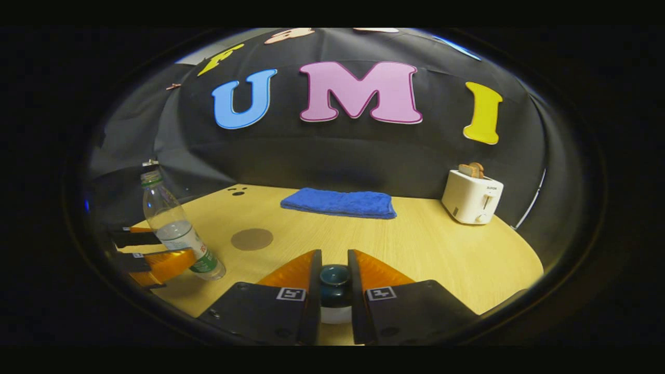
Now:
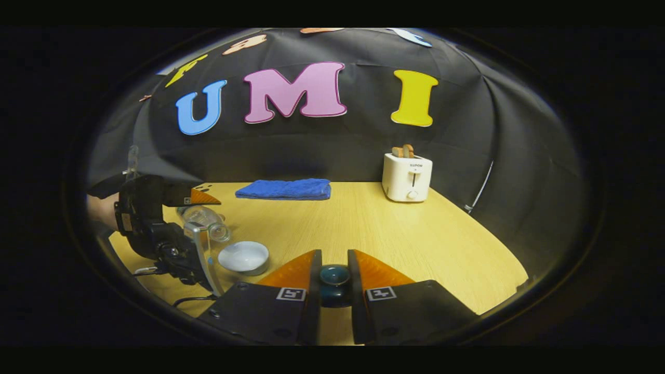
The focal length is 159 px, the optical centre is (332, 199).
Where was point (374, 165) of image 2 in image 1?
[437, 182]
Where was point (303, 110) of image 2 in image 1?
[374, 112]
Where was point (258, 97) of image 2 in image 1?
[319, 92]
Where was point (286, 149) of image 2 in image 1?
[345, 156]
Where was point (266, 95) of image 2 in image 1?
[329, 91]
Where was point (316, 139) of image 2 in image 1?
[381, 150]
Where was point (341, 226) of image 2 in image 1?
[419, 254]
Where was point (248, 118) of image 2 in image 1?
[305, 115]
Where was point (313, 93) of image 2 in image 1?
[386, 94]
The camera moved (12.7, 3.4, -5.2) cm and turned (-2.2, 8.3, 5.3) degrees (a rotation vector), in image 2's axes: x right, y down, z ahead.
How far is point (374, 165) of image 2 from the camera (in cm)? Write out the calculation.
Same point in image 1: (437, 182)
Lens distortion: too large to triangulate
Estimated depth ≈ 57.3 cm
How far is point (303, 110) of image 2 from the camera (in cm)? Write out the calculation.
Same point in image 1: (374, 112)
Lens distortion: too large to triangulate
Estimated depth ≈ 43.6 cm
